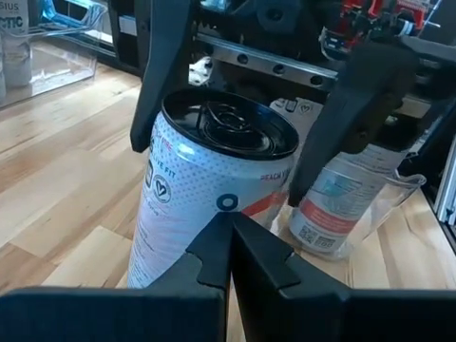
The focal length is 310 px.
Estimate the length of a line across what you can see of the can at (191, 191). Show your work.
True size ≈ 5.0 cm
Edge pixels: (144, 183), (269, 205)
Size in the image = sqrt((269 - 144)^2 + (205 - 183)^2) = 127 px
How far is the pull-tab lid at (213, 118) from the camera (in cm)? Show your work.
True size ≈ 5.4 cm
Edge pixels: (163, 100), (295, 148)
Size in the image = sqrt((295 - 163)^2 + (148 - 100)^2) = 140 px
Depth = focal length * true size / size in the image = 310 * 5.4 / 140 = 12.0 cm
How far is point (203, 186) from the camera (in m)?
0.106
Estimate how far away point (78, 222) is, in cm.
26.1
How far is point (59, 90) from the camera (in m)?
0.448
